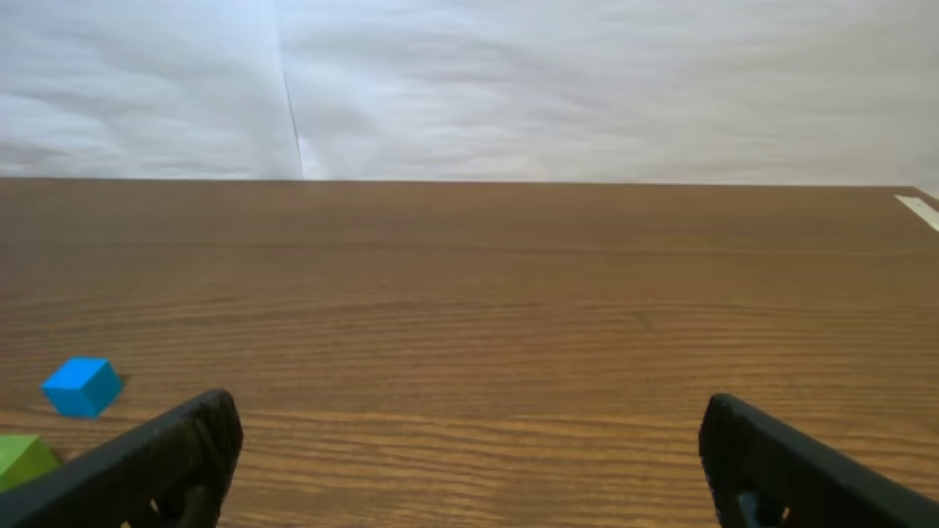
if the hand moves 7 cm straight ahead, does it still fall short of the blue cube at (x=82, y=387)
Yes.
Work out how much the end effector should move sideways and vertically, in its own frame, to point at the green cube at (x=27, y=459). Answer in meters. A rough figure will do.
Left: 0.24 m / down: 0.14 m.
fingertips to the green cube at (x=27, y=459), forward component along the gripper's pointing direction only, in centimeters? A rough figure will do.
10 cm.
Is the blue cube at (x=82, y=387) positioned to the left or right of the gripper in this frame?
Left.
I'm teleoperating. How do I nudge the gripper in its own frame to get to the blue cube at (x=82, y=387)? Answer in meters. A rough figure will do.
Left: 0.24 m / down: 0.13 m / forward: 0.15 m.
